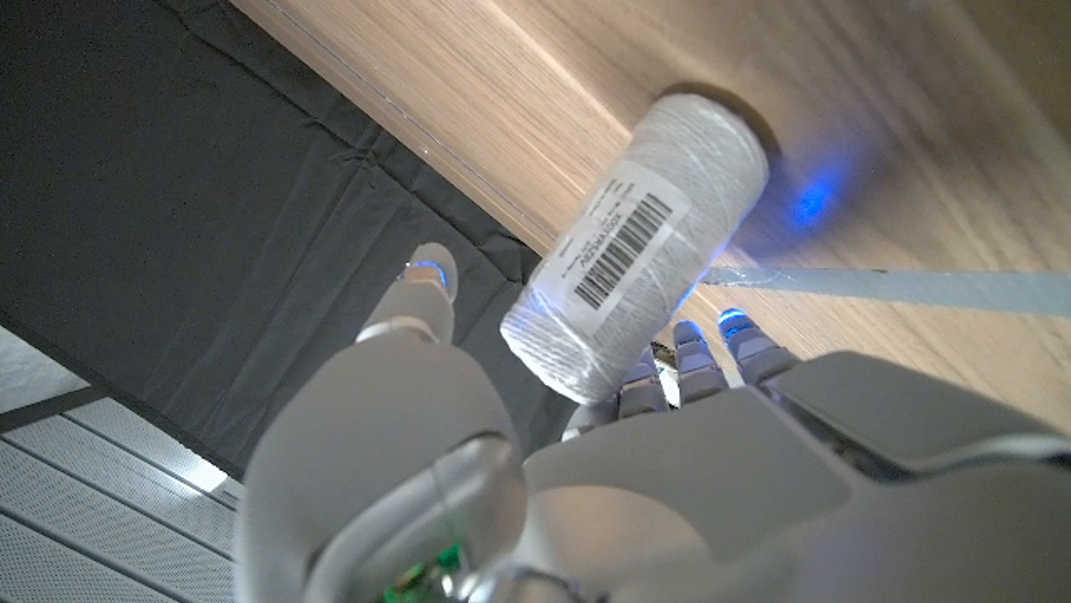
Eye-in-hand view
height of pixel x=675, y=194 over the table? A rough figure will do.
Its height is 3 centimetres.

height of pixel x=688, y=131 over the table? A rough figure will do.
Its height is 2 centimetres.

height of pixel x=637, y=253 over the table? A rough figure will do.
It's 6 centimetres up.

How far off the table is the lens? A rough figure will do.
The camera is at 8 centimetres.

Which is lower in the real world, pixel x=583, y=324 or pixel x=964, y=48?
It's pixel x=964, y=48.

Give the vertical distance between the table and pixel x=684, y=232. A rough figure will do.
Its height is 4 centimetres.

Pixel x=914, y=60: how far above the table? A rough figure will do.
Its height is 0 centimetres.

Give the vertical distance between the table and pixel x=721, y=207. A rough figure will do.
It's 3 centimetres up.

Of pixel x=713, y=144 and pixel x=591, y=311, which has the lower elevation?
Pixel x=713, y=144 is lower.

